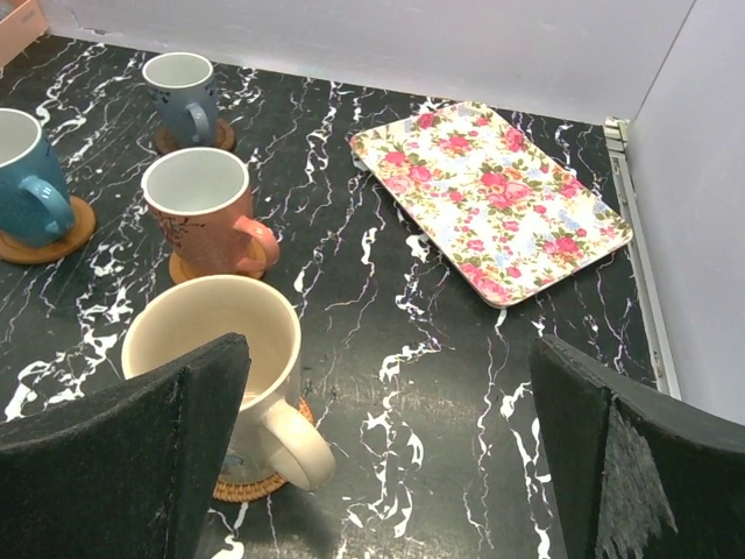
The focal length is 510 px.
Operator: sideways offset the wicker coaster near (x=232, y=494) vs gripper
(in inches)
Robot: Just about 4.7 inches left.
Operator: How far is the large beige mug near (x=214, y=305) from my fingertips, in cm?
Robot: Looks like 19.4 centimeters.
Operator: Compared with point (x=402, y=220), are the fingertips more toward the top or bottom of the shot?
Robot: The fingertips are nearer the bottom of the shot than point (x=402, y=220).
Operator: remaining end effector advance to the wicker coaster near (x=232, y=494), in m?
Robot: Around 0.034 meters forward.
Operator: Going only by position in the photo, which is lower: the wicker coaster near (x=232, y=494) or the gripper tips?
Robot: The wicker coaster near (x=232, y=494) is lower in the photo.
